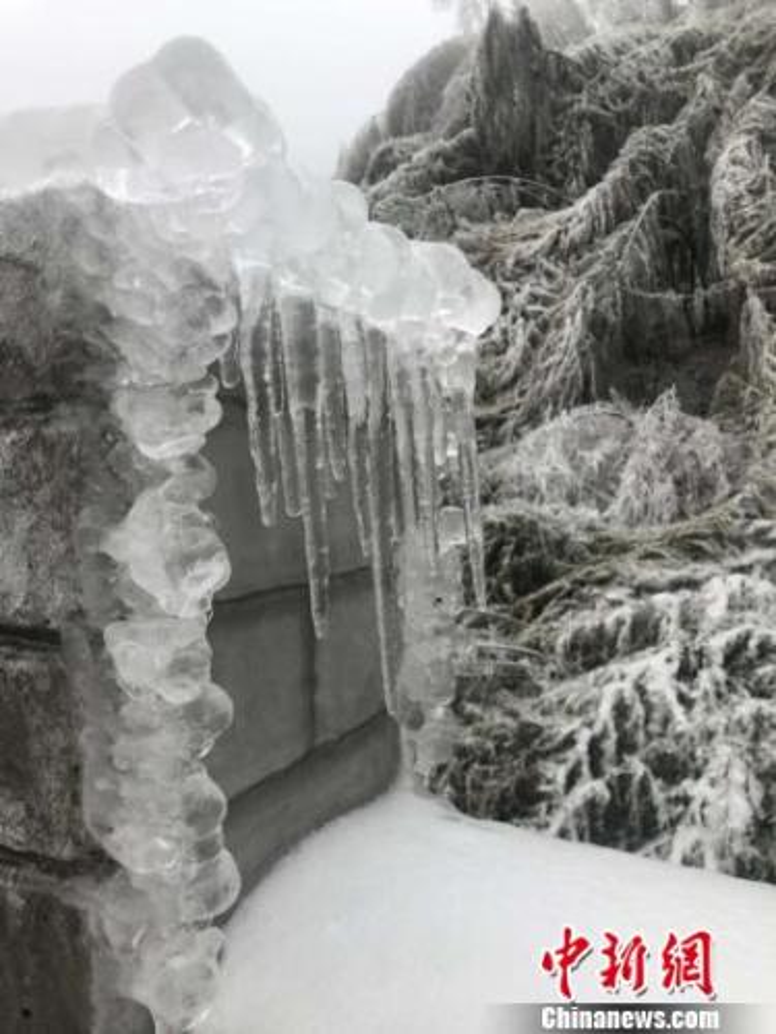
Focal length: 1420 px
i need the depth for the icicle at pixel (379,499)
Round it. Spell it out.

Forty-nine inches

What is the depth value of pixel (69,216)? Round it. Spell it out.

Thirty-seven inches

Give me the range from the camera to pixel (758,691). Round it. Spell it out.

Fifty-five inches

